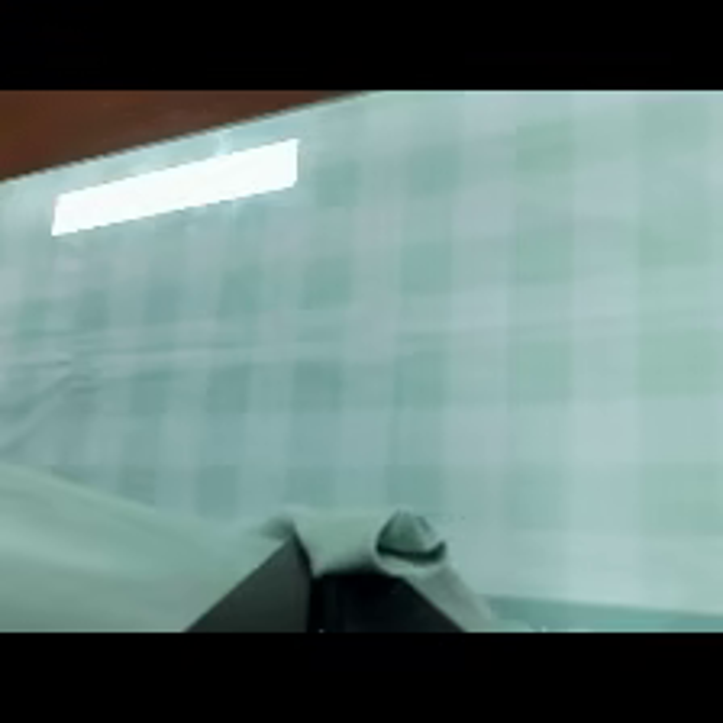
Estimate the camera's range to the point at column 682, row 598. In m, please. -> About 0.385 m
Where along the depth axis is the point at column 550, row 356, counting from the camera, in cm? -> About 45.0 cm
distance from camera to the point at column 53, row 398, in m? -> About 0.649 m
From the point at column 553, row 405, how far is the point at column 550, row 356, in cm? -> About 3.0 cm
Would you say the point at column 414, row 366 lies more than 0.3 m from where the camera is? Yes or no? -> Yes
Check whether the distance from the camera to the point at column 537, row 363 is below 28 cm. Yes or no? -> No
